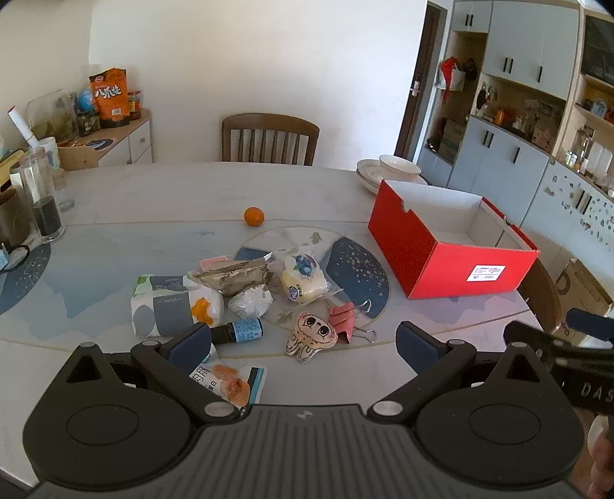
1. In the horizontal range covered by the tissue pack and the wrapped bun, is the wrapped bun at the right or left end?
right
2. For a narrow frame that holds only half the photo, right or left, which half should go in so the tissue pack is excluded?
right
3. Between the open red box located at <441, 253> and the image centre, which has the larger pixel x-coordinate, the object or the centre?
the object
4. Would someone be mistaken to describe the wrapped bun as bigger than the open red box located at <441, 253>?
yes
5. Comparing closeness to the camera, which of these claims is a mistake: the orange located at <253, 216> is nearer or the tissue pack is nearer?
the orange is nearer
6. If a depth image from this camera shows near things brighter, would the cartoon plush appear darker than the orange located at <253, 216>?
no
